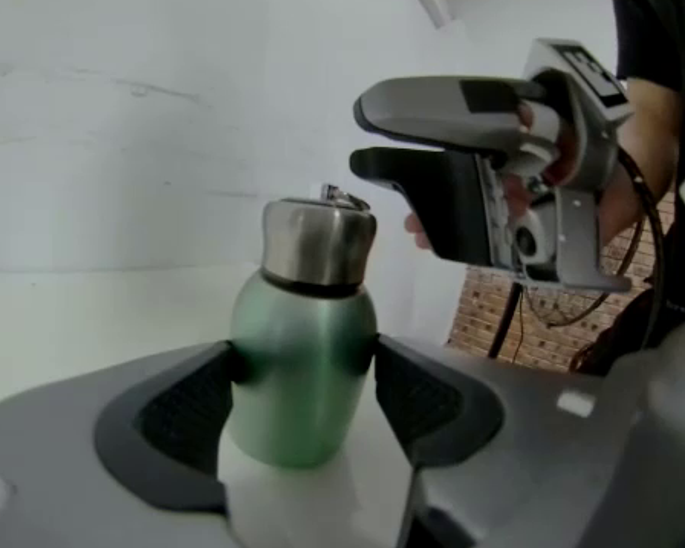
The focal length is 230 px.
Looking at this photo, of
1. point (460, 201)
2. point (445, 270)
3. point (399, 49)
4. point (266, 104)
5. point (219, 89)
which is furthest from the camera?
point (445, 270)

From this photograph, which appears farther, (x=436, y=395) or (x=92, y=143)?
(x=92, y=143)

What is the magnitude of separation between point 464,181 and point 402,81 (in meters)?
0.082

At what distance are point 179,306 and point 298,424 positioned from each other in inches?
13.39

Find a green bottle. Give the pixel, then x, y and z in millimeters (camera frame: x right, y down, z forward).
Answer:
(298, 386), at (-19, 54, 107)

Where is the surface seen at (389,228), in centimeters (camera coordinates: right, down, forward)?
(15.6, -14.5, 75.6)

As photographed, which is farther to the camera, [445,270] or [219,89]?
[445,270]

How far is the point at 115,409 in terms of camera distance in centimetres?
4.4

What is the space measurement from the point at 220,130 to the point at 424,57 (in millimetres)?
1124

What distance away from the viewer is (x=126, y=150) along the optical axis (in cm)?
20.5

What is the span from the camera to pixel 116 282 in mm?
250

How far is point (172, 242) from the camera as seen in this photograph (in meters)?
0.307

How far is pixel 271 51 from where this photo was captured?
0.312m

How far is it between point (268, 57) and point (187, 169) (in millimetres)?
283

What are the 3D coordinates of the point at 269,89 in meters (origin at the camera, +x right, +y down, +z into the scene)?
(-0.129, -0.357, 0.344)

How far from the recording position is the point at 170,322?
1.089 feet

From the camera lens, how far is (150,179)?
24.8 centimetres

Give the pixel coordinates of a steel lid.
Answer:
(317, 242)

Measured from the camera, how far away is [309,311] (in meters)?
0.099
